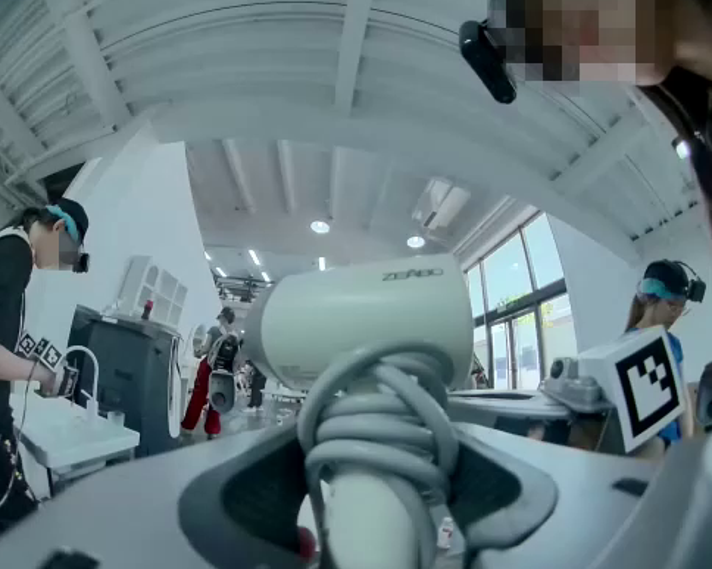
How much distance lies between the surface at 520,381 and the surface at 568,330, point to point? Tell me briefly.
Around 1.52 metres.
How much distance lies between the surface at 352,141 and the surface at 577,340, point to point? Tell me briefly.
Around 3.88 metres.
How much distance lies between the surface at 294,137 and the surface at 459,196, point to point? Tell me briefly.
Around 4.84 metres.
